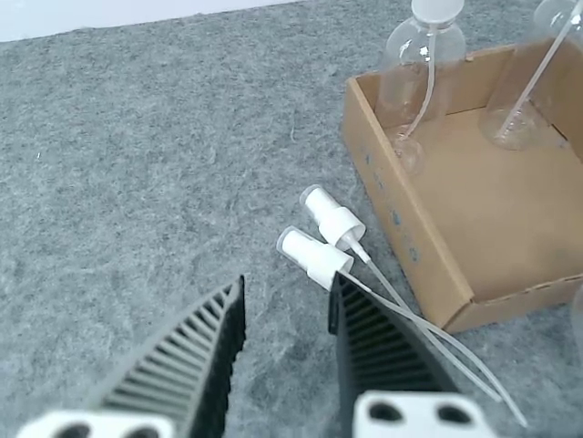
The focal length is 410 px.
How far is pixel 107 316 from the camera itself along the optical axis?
24.6 cm

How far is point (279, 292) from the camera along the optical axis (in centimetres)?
24.6

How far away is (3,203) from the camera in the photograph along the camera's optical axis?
0.989 feet

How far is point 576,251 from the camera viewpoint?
261 millimetres

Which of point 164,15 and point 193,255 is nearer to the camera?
point 193,255

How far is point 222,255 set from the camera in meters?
0.260

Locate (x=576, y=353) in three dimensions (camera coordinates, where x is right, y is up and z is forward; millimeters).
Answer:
(156, -72, 225)

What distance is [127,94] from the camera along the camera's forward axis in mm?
363

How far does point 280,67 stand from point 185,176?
14.1cm

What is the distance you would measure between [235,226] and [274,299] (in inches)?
2.27

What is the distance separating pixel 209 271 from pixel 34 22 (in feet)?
1.112

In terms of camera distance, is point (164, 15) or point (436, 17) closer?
point (436, 17)

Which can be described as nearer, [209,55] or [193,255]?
[193,255]

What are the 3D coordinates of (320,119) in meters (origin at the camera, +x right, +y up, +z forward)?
(0.023, 0.081, 0.328)

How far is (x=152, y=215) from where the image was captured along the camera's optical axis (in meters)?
0.291

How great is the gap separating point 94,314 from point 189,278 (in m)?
0.060

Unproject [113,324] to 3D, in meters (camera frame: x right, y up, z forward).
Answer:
(-0.104, -0.060, 0.241)

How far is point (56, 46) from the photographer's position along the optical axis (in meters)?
0.402

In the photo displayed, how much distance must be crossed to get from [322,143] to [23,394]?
9.64 inches

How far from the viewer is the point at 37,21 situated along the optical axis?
15.91 inches

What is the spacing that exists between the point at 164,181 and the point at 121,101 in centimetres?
10.3
